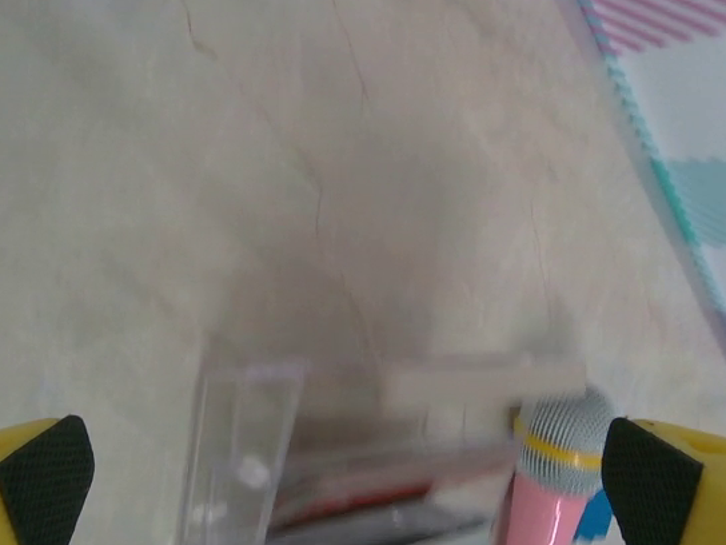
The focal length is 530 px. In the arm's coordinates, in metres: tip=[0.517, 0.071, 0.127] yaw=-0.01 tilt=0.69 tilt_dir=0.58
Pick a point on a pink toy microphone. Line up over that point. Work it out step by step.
Pink toy microphone: pixel (550, 494)
Spot straight below the gripper: (173, 332)
Gap right in the picture ≈ 0.162 m
Gap up in the picture ≈ -0.095 m
Picture right, in the arm's axes = (cos(yaw), sin(yaw)) = (cos(-0.01), sin(-0.01)) = (1.000, -0.010)
Picture up, in the arm's axes = (-sin(yaw), cos(yaw)) = (0.010, 1.000)
Move = gap right × picture right + gap up × picture up = 0.162 × (1.000, -0.010) + (-0.095) × (0.010, 1.000) = (0.161, -0.097) m
Target = tip + move = (0.517, 0.071) + (0.161, -0.097) = (0.678, -0.026) m
Length of the move = √(0.161² + (-0.097)²) = 0.188 m
Lined up before moving (within 0.02 m)? 0.188 ≥ 0.02, so no
